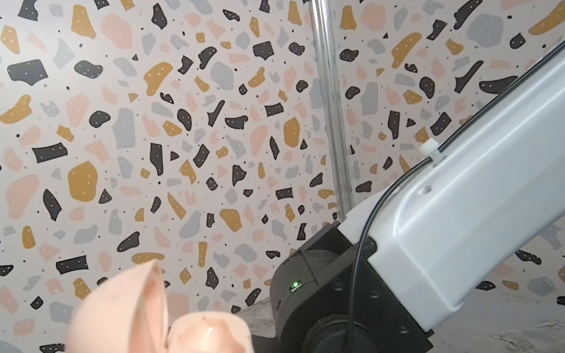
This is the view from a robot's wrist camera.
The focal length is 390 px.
[request] Give the range difference of the spot at pixel (365, 13) relative to the spot at pixel (426, 335).
[A] 29.2 inches
[B] 15.4 inches
[C] 8.1 inches
[reply] A
[request] Could you estimate how far the spot at pixel (123, 134) is from the camera?
[A] 17.7 inches
[B] 26.9 inches
[reply] B
[request] What distance separates the spot at pixel (529, 320) from the camera?
[A] 249.2 inches
[B] 55.8 inches
[C] 26.4 inches
[D] 117.9 inches
[reply] C
[request] Kindly provide the distance between the spot at pixel (365, 13) and the spot at pixel (201, 34).
[A] 14.7 inches
[B] 8.2 inches
[reply] A
